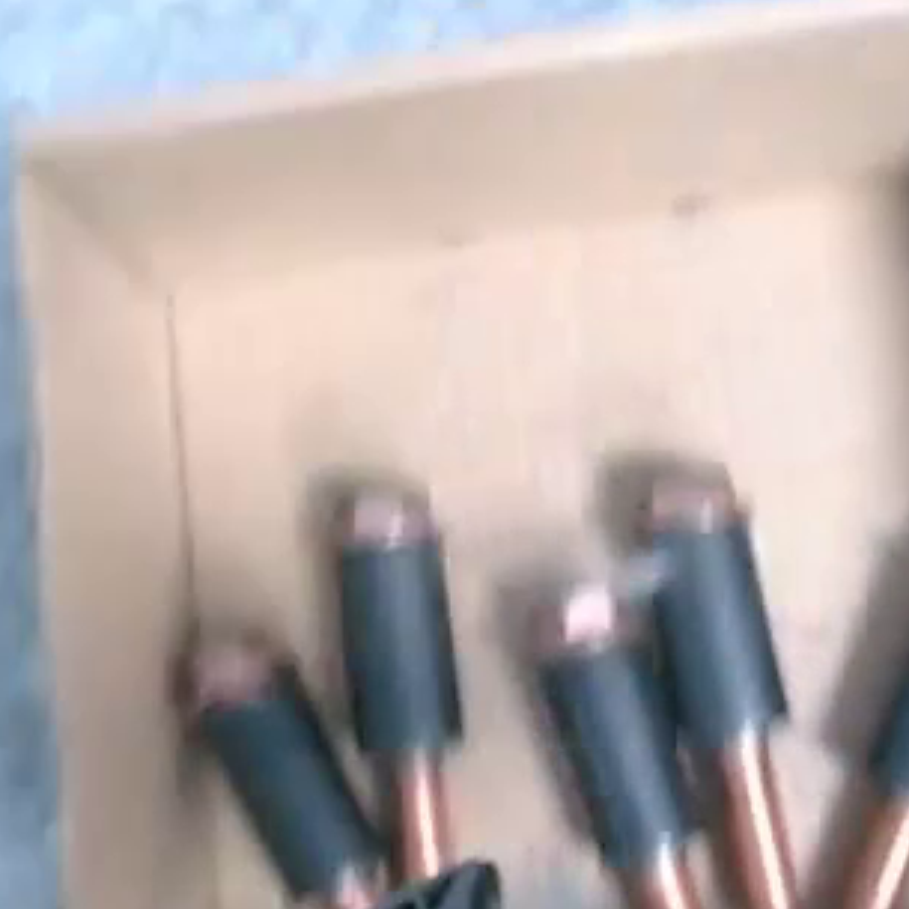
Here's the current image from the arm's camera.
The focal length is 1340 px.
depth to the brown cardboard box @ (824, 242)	228 mm
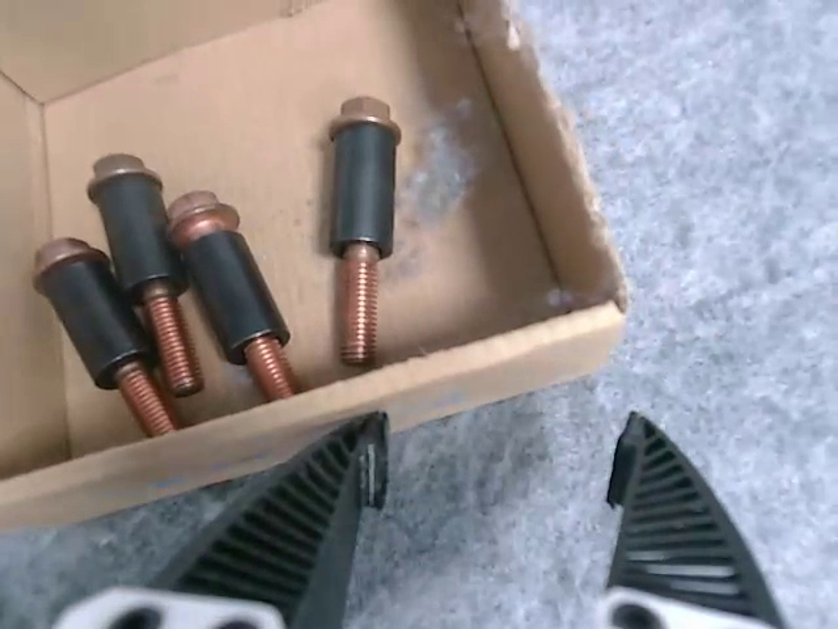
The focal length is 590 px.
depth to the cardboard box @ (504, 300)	161 mm
